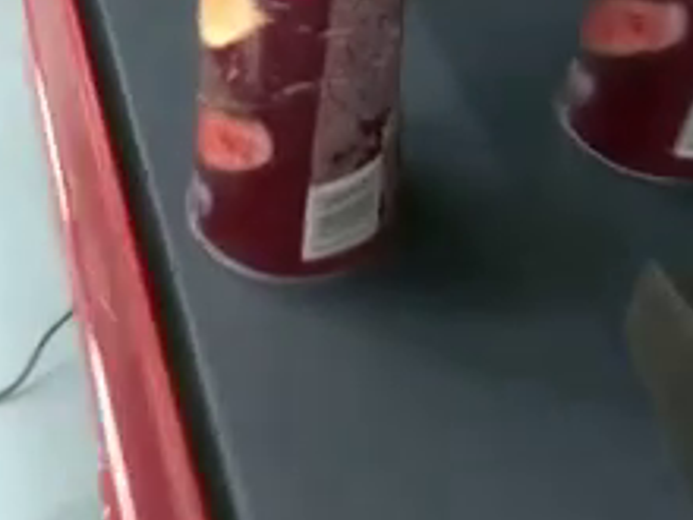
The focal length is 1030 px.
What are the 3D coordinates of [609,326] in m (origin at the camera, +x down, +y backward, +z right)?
(0.020, -0.322, 0.074)

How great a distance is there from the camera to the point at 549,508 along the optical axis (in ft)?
0.935

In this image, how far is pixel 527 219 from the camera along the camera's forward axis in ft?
1.133

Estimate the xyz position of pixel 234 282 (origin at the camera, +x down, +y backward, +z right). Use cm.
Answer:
(0.7, -32.6, -3.6)

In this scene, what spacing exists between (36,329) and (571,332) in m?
1.189

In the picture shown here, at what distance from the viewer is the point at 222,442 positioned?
11.40 inches

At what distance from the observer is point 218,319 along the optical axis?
1.038 ft

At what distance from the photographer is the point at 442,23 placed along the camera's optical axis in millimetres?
396

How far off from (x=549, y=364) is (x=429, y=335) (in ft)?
0.113

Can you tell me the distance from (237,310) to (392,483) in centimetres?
7.3

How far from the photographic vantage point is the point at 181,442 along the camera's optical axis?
11.30 inches

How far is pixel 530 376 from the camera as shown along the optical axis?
31.0 centimetres

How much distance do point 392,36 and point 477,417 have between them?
10.7 centimetres

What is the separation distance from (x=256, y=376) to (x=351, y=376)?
0.028 meters

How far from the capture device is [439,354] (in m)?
0.313

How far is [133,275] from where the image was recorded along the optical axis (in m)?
0.322

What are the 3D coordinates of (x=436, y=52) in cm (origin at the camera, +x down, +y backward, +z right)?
(-7.4, -38.8, 2.9)

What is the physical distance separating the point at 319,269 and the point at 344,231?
15mm
